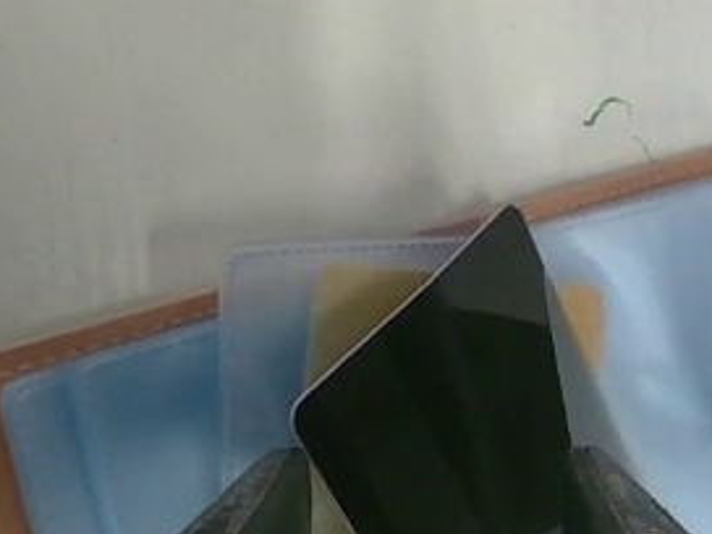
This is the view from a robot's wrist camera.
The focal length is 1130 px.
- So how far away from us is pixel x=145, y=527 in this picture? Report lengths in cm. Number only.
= 16.2
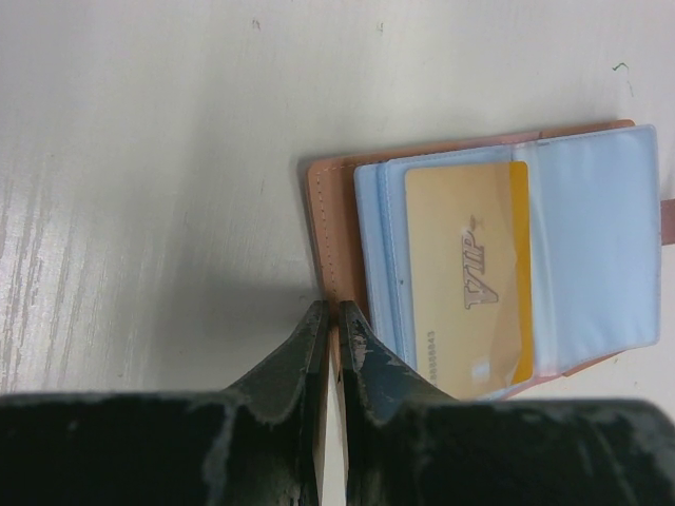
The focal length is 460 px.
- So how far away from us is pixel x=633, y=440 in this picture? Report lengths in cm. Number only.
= 3.1
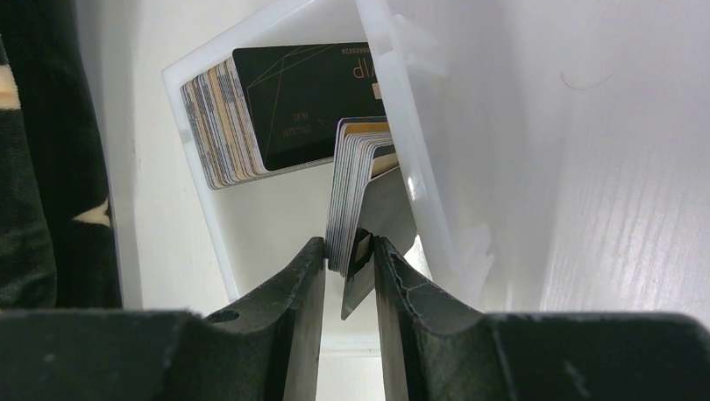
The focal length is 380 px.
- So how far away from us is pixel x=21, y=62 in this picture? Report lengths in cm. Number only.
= 27.7
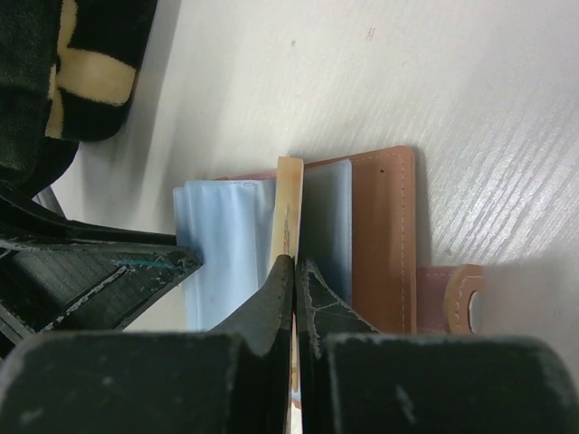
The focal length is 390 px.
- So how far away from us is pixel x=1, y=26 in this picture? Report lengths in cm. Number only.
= 22.5
